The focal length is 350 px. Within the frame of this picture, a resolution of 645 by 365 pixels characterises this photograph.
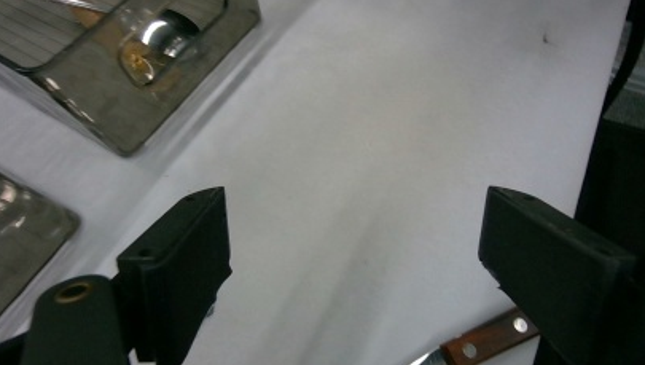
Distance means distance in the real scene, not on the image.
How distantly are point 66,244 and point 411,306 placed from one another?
0.627 ft

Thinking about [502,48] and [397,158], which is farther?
[502,48]

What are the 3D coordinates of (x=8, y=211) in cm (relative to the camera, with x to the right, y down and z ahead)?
(-14.3, 1.3, 15.8)

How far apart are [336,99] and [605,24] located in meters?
0.208

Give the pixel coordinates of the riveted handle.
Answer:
(488, 343)

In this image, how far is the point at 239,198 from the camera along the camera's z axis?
0.201 m

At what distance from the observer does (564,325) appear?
2.75 inches

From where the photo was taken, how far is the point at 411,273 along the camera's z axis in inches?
6.97

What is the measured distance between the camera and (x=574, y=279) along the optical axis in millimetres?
67

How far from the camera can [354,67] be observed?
241mm

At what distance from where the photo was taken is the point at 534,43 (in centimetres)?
24.3

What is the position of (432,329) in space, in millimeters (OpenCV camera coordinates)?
(53, 71, 165)

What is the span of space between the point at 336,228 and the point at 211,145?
0.096 m

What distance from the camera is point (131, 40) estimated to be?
178mm

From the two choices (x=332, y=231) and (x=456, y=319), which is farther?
(x=332, y=231)

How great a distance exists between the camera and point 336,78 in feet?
0.779

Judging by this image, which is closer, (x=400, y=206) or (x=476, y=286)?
(x=476, y=286)
